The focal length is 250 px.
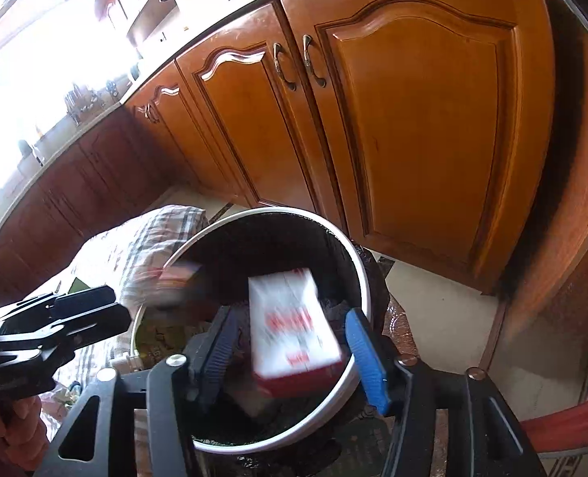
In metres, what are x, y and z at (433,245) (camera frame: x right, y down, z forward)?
(0.342, 0.015, 0.550)

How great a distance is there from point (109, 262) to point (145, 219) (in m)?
0.094

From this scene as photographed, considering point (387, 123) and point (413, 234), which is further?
point (413, 234)

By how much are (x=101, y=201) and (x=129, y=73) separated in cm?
88.6

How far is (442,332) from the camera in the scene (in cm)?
53.5

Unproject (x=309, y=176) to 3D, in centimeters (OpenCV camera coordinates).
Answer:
(4.3, -16.9, 66.4)

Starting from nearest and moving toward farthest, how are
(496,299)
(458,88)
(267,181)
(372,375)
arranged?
(372,375) < (458,88) < (496,299) < (267,181)

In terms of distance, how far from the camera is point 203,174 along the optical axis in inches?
43.76

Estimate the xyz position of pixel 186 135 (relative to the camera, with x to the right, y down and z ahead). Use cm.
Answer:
(-44.3, -43.2, 91.7)

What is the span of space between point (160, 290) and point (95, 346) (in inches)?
5.41

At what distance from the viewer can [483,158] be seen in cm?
31.9

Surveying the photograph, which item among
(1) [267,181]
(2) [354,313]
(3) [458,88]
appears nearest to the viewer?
(2) [354,313]

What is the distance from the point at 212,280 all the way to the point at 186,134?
88.7cm

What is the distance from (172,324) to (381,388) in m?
0.193

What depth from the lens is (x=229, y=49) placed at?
0.460 metres

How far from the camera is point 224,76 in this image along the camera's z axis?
544 mm

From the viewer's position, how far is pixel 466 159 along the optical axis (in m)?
0.347

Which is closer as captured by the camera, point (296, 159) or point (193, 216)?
point (193, 216)

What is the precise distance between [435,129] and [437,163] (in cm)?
7.2

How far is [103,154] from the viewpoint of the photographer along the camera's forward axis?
45.19 inches

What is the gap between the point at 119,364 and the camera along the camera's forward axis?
0.453 feet

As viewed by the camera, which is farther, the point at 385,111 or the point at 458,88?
the point at 385,111

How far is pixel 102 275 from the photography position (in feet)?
0.982
